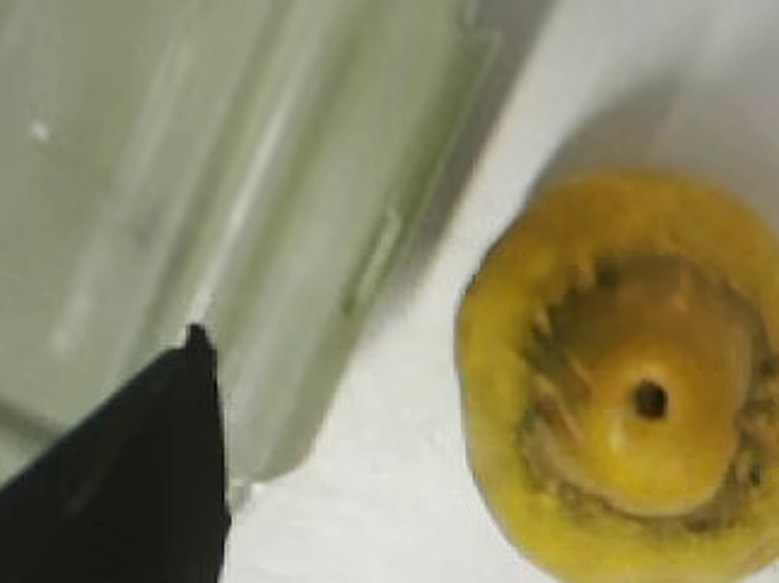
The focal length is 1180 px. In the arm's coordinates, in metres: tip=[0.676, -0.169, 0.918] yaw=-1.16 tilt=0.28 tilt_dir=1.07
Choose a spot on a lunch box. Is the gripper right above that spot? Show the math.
Lunch box: at (71, 121)
Spot straight below the gripper: (573, 283)
Gap right in the image ≈ -0.076 m
Gap up in the image ≈ 0.021 m
Image right, in the arm's axes = (cos(yaw), sin(yaw)) = (cos(-1.16), sin(-1.16)) = (0.399, -0.917)
Image up, in the arm's axes = (-sin(yaw), cos(yaw)) = (0.917, 0.399)
Move = gap right · image right + gap up · image up = -0.076 · (0.399, -0.917) + 0.021 · (0.917, 0.399) = (-0.011, 0.078) m
Target = tip + move = (0.676, -0.169) + (-0.011, 0.078) = (0.665, -0.091) m
Distance to move = √((-0.011)² + 0.078²) = 0.079 m
Lined up (within 0.02 m)? 0.079 ≥ 0.02, so no
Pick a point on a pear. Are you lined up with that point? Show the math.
Pear: at (647, 374)
Spot straight below the gripper: (573, 283)
Gap right in the image ≈ 0.012 m
Gap up in the image ≈ -0.005 m
Image right, in the arm's axes = (cos(yaw), sin(yaw)) = (cos(-1.16), sin(-1.16)) = (0.399, -0.917)
Image up, in the arm's axes = (-sin(yaw), cos(yaw)) = (0.917, 0.399)
Move = gap right · image right + gap up · image up = 0.012 · (0.399, -0.917) + (-0.005) · (0.917, 0.399) = (0.000, -0.013) m
Target = tip + move = (0.676, -0.169) + (0.000, -0.013) = (0.676, -0.182) m
Distance to move = √(0.000² + (-0.013)²) = 0.013 m
Lined up (within 0.02 m)? 0.013 < 0.02, so yes
